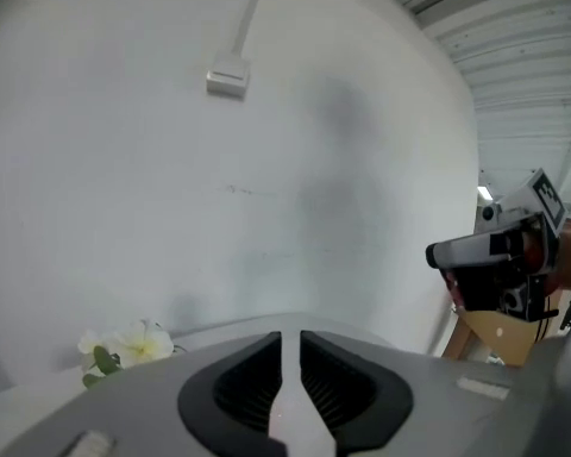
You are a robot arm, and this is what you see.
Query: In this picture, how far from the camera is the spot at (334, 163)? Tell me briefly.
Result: 496 mm from the camera.
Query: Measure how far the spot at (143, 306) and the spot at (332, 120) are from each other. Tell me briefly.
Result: Around 699 mm, point to point.
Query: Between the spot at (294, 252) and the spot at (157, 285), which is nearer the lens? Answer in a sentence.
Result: The spot at (157, 285) sits closer.
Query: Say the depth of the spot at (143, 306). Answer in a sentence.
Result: It's about 345 mm away.
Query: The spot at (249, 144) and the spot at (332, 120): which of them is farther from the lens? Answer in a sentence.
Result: It would be the spot at (332, 120).
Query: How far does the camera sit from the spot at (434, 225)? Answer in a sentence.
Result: That's 771 mm.
